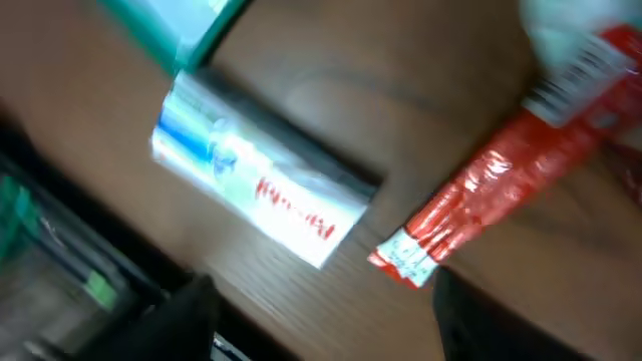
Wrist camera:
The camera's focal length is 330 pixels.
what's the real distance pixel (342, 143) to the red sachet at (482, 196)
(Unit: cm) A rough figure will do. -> 8 cm.
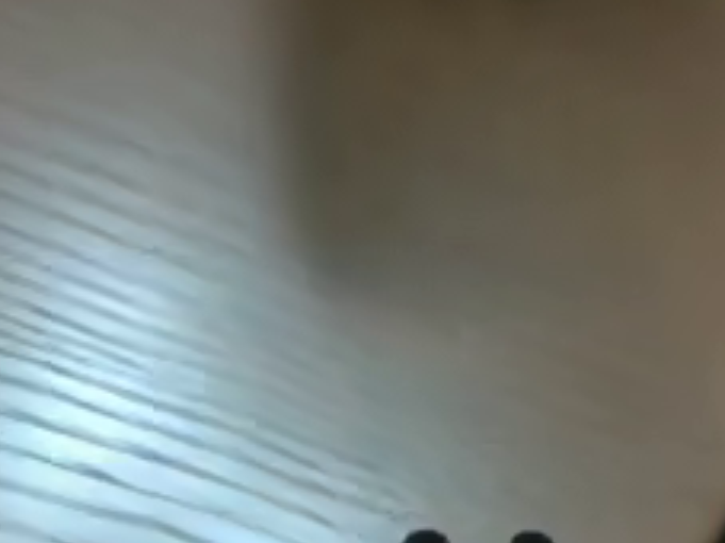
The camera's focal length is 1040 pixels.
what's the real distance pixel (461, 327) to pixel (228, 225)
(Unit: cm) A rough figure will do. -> 4 cm.
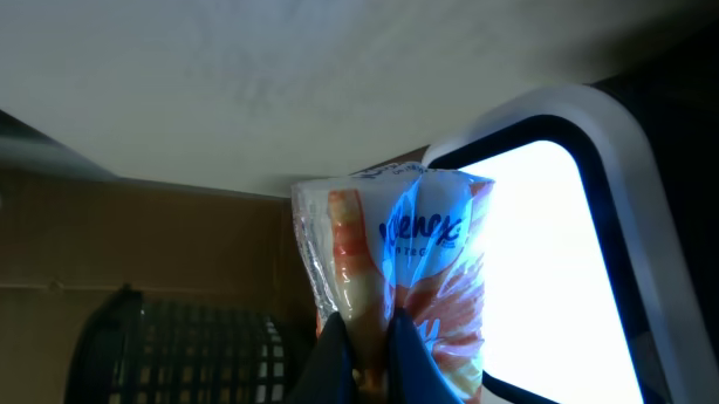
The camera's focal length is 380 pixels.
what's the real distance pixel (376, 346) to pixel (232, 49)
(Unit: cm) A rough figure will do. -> 16 cm.
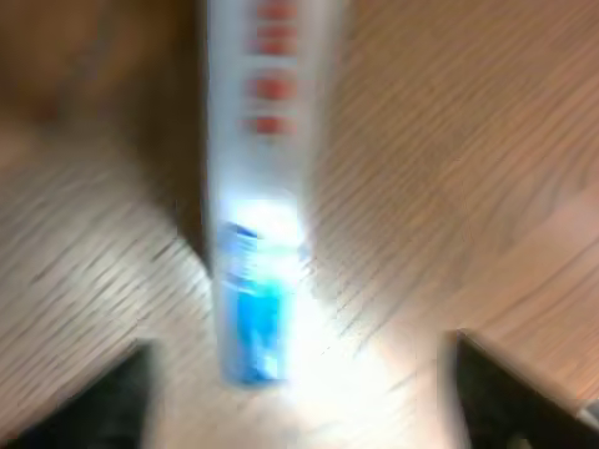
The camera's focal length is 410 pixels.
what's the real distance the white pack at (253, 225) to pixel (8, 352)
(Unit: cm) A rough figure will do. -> 10 cm.
